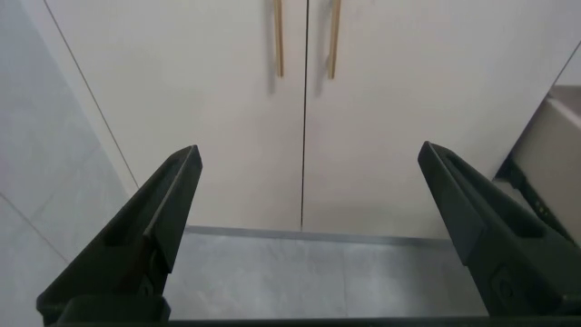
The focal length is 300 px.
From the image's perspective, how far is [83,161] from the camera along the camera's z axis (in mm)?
569

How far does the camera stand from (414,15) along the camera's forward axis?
1.302 ft

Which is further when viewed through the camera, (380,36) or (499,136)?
(499,136)

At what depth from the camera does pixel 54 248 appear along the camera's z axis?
0.522 meters

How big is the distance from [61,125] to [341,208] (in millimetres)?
583

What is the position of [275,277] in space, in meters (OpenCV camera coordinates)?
(-0.030, 0.285, 0.786)

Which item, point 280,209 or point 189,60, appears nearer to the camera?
point 189,60

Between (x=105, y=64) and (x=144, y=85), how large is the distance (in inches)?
2.68

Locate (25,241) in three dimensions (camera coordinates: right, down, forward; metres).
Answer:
(-0.424, 0.111, 0.467)

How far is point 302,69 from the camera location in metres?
0.464

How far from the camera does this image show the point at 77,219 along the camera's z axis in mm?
564

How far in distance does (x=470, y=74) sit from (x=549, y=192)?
23.4cm

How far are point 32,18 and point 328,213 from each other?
0.654 meters

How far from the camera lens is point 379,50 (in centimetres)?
43.4

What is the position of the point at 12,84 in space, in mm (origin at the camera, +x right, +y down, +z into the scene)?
(-410, -133, 427)

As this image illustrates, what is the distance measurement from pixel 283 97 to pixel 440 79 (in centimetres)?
25.6

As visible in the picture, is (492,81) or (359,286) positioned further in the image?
(359,286)

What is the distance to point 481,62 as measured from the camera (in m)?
0.430

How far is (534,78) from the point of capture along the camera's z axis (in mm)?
438

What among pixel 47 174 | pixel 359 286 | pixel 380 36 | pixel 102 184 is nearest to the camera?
pixel 380 36

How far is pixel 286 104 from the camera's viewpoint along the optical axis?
0.510m

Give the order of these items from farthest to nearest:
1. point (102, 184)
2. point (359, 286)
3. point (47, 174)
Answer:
point (359, 286) > point (102, 184) > point (47, 174)

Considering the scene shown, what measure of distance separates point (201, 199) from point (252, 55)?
0.378 metres
